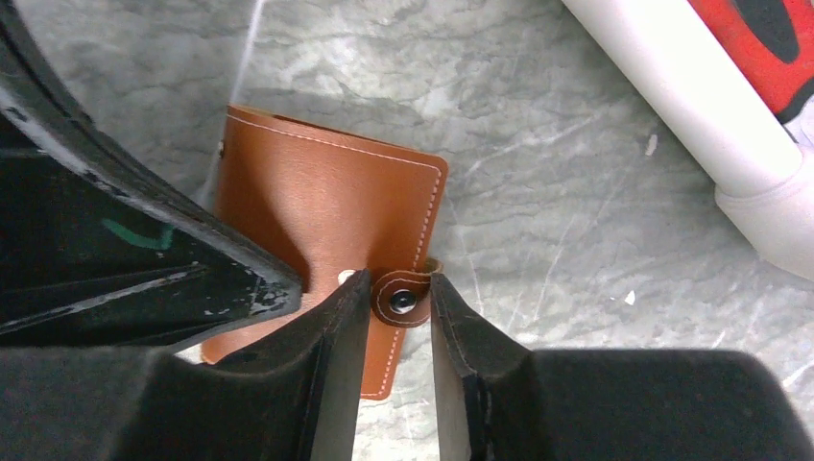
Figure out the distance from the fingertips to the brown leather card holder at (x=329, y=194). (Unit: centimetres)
3.9 centimeters
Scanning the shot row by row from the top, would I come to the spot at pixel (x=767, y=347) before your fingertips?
no
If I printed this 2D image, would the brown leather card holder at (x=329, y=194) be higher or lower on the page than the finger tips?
higher
